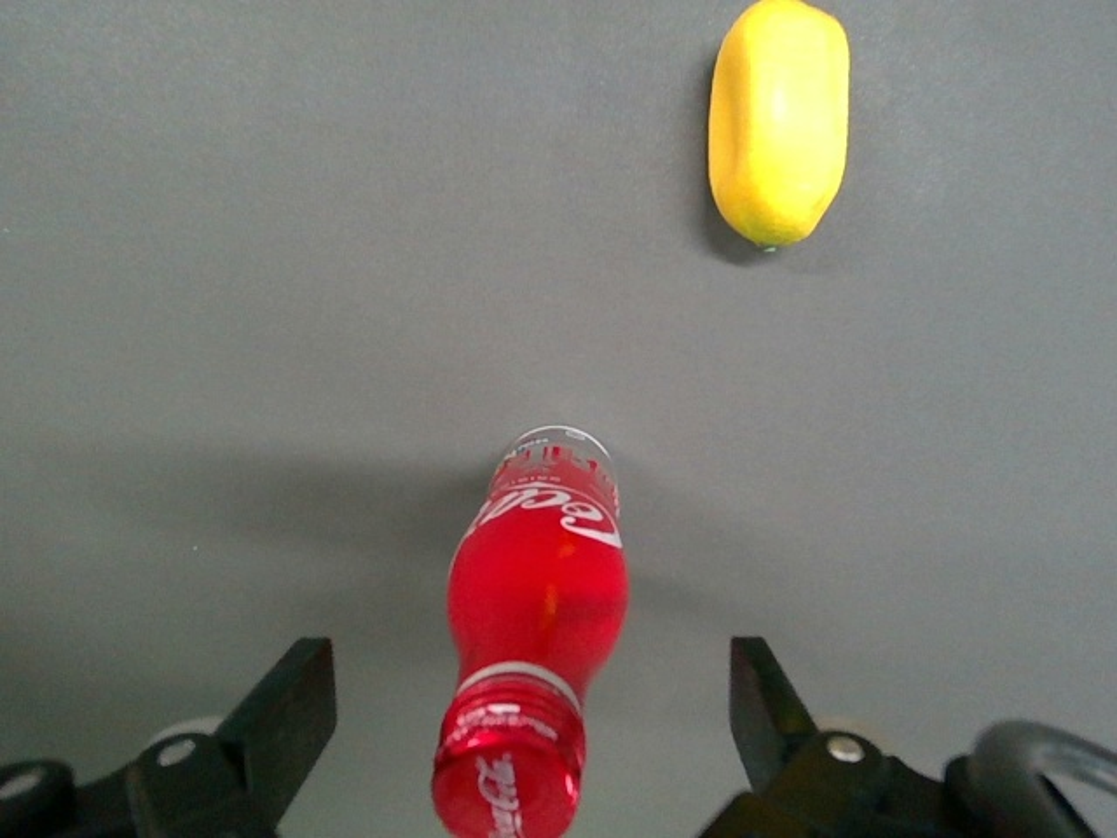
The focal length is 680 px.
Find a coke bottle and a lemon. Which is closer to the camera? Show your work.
Coke bottle: at (538, 603), depth ≈ 15.6 cm
Lemon: at (781, 119), depth ≈ 22.4 cm
Comparison: 15.6 < 22.4
Answer: coke bottle
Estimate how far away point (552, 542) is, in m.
0.18
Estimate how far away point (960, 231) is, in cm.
27.5
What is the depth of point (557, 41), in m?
0.26
